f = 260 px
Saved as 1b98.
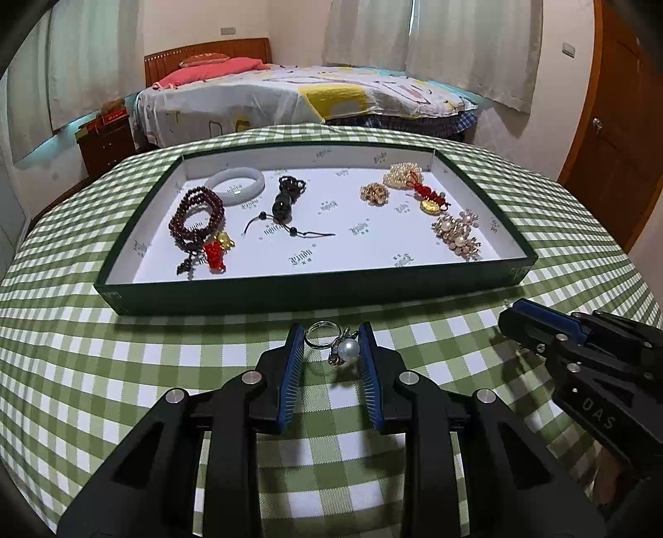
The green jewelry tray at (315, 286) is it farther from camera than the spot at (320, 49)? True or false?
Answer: False.
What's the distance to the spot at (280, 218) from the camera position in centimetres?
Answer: 21.4 centimeters from the camera.
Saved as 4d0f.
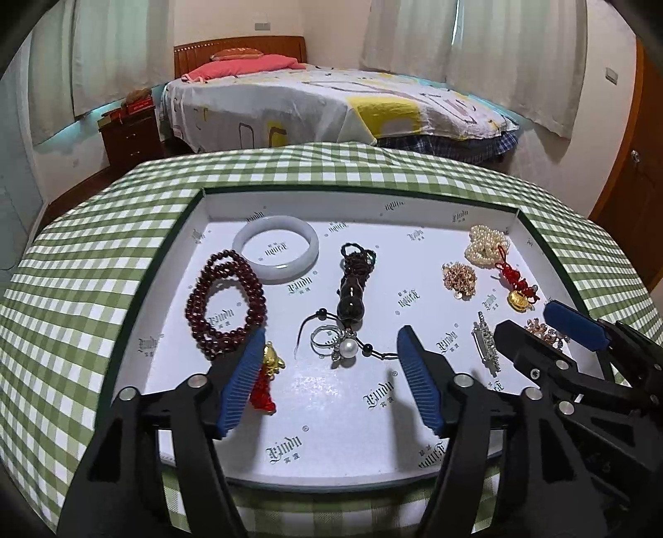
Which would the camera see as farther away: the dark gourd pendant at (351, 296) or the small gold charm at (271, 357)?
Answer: It's the dark gourd pendant.
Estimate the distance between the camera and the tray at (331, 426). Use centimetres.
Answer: 11.3 centimeters, roughly.
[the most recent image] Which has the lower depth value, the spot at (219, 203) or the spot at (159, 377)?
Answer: The spot at (159, 377), by the look of it.
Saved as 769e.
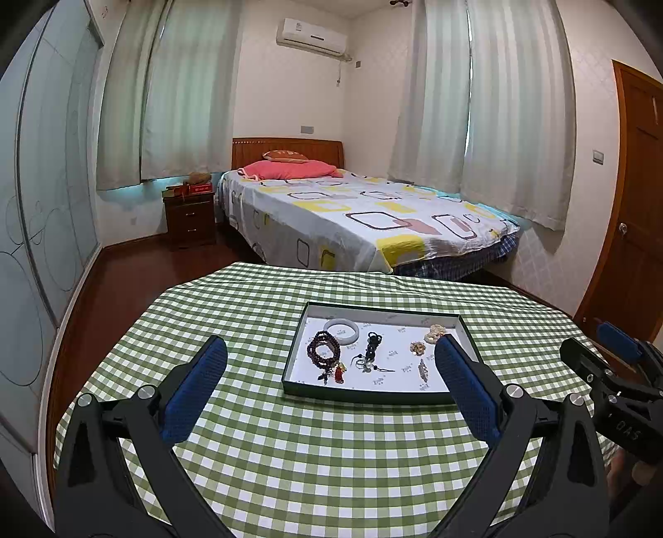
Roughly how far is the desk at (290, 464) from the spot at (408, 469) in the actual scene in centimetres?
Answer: About 14.8 centimeters, straight-line.
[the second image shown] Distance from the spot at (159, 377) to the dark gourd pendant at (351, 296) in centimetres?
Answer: 13.1 centimeters
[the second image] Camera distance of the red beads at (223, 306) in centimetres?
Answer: I'd say 15.9 centimeters.
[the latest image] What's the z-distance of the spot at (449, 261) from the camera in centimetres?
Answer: Estimated at 100.8 centimeters.
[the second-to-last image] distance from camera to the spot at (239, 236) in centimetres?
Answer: About 19.7 centimeters.
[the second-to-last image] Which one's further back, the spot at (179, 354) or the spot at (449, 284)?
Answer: Probably the spot at (449, 284).
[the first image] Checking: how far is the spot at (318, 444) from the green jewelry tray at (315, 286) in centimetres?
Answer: Just about 8.3 centimeters.
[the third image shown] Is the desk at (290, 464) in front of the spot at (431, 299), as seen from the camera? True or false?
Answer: True.
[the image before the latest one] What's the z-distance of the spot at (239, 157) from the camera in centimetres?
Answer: Maybe 31.7 centimeters.
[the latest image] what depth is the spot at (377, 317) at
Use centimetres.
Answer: Around 50.6 centimeters.
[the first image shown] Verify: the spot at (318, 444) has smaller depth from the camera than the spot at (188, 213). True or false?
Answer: True.
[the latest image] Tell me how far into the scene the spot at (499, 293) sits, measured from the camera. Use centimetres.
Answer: It's about 68.7 centimeters away.
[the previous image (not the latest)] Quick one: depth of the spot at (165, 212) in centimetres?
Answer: The depth is 23.4 centimeters.
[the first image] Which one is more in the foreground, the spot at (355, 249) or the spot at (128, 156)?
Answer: I'd say the spot at (355, 249).
